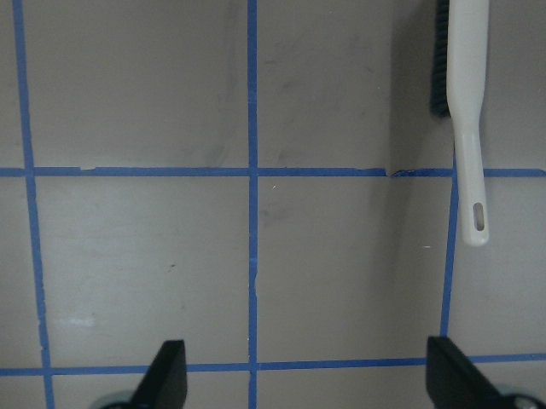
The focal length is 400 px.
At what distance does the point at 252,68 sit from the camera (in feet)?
1.397

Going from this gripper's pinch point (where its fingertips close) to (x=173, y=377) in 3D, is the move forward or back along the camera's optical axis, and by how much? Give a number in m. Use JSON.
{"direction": "back", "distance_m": 0.032}

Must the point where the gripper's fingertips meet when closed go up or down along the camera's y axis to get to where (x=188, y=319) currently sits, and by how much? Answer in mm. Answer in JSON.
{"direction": "down", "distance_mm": 77}

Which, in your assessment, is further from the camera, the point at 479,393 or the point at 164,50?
the point at 164,50

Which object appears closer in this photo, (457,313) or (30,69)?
(30,69)

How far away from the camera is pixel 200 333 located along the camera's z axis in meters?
0.471

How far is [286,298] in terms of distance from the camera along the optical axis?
471 millimetres

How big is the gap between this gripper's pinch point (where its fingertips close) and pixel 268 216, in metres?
0.297

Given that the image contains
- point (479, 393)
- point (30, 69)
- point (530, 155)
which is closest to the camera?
point (479, 393)

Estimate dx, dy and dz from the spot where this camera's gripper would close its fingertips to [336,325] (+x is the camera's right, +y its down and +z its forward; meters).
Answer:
(0.064, 0.088, 0.320)

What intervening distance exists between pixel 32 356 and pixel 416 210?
482 mm

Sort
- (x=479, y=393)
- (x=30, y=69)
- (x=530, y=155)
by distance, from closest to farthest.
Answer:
(x=479, y=393)
(x=30, y=69)
(x=530, y=155)

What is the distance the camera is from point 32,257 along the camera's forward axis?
44.4 cm

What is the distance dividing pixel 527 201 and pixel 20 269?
23.40 inches

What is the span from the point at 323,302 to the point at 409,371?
0.146 m

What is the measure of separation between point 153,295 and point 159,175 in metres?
0.140

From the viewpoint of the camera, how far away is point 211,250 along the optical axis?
1.495ft

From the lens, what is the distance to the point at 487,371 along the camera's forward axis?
50.5 cm

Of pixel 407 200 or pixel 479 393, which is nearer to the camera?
pixel 479 393

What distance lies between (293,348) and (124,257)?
0.228 meters

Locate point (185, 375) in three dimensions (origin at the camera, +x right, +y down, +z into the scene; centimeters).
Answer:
(-3.3, 6.3, 14.8)

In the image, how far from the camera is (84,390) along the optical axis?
0.474 meters

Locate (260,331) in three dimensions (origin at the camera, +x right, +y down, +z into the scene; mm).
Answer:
(-16, 150, 475)

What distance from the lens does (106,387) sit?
0.475 m

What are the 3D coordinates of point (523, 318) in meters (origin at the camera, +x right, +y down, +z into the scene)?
(0.313, 0.141, 0.495)

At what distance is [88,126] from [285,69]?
221 mm

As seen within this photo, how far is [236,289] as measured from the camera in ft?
1.525
